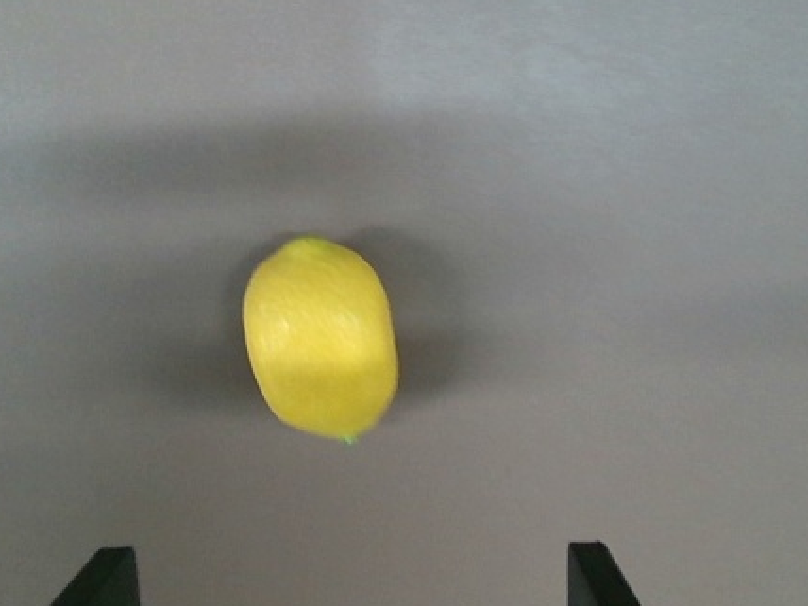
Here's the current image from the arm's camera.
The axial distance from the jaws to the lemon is 5 inches.
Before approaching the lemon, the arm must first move 1 inch to the left and 1 inch up.
